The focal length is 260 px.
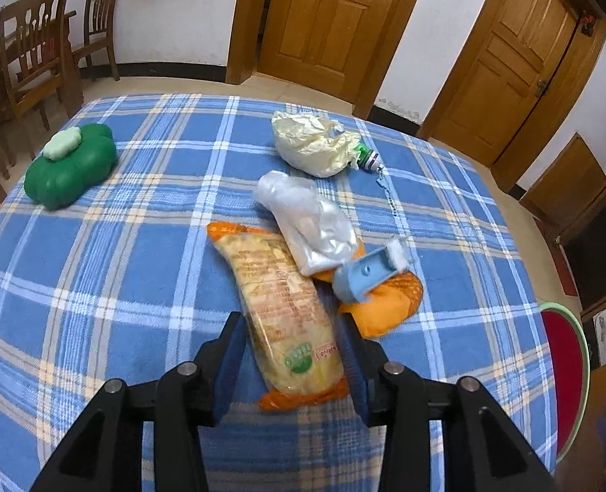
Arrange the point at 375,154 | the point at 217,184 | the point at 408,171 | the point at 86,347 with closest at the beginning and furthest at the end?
the point at 86,347, the point at 217,184, the point at 375,154, the point at 408,171

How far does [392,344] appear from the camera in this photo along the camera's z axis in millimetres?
141

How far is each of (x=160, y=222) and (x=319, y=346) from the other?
12.4cm

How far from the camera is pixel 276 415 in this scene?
10.6 centimetres

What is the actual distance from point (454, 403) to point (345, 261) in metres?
0.082

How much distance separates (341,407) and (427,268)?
119mm

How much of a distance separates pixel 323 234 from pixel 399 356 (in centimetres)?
8.6

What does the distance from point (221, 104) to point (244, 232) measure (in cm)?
19.6

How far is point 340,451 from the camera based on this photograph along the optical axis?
0.100 meters

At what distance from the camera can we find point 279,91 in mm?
1507

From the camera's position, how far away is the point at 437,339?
14.8cm

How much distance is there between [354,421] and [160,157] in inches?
9.11

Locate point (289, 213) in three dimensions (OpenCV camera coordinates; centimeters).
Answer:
(-0.7, -1.6, 13.2)

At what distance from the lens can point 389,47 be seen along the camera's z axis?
1.110 meters

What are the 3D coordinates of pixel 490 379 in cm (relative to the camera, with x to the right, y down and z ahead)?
(14.0, 9.7, 13.7)

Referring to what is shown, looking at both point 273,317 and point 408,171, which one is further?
point 408,171

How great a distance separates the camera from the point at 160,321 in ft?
0.387

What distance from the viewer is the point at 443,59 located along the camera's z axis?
1064 millimetres

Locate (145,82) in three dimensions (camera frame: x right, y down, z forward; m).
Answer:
(-1.125, -1.197, 1.349)

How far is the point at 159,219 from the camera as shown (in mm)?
152

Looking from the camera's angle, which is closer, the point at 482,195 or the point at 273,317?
the point at 273,317

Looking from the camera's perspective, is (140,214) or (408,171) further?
(408,171)

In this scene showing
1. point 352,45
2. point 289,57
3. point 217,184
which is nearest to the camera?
point 217,184
